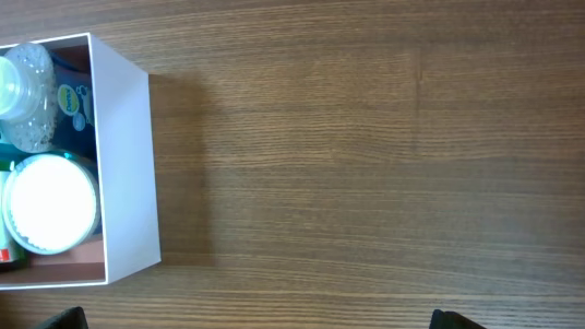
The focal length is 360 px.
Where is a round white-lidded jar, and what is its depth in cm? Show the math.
Location: (50, 208)
Edges: (51, 154), (51, 254)
Span in the image = 254 - 154 = 100 px
True span ≈ 8.0 cm
Depth = focal length · true span / span in the image = 360 · 8.0 / 100 = 28.8 cm
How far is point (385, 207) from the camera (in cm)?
32.3
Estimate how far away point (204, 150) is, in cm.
34.7
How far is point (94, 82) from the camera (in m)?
0.26
